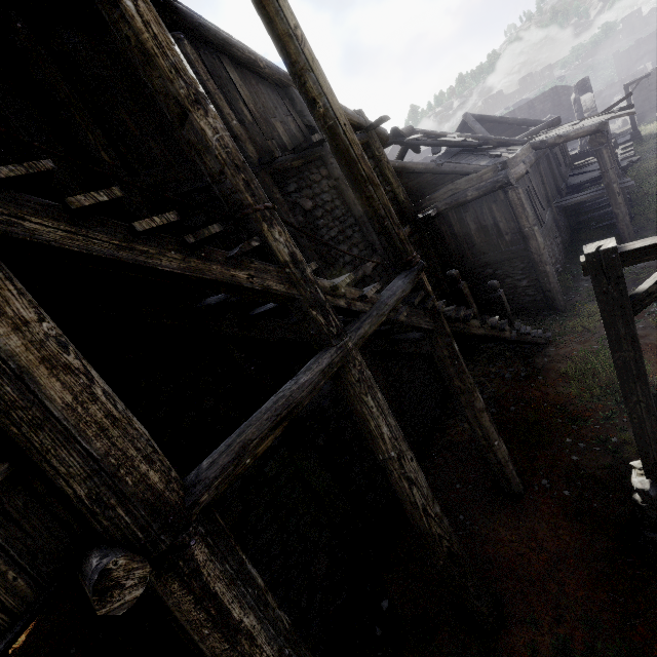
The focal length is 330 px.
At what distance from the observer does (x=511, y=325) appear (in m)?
8.35

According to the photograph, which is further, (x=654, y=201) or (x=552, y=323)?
(x=654, y=201)

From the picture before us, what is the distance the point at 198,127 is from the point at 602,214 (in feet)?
71.8

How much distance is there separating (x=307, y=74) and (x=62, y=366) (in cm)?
461

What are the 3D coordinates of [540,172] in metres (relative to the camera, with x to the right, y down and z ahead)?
(9.13, -6.69, 14.14)

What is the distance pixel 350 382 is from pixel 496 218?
10.5 meters

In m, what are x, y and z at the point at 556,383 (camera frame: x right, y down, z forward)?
(6.13, 1.47, 8.81)

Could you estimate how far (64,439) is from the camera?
1.94 metres

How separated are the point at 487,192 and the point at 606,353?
627 centimetres

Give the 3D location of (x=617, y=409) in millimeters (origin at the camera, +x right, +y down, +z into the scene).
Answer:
(6467, 1803, 7352)

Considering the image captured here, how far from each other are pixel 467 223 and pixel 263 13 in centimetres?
989

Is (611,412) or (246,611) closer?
(246,611)

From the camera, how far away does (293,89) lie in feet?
24.1

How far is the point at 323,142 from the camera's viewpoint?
7.54 meters

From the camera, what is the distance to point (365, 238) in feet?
27.3

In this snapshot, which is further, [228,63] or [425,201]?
[425,201]

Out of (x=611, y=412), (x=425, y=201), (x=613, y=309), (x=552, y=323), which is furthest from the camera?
(x=425, y=201)

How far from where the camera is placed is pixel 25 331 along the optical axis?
75.8 inches

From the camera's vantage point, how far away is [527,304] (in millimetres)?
12133

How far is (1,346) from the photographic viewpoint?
183 centimetres

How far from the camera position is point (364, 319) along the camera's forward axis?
13.7 feet

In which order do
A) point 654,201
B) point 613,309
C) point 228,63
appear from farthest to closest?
point 654,201 → point 228,63 → point 613,309

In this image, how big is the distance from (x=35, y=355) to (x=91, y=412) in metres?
0.46
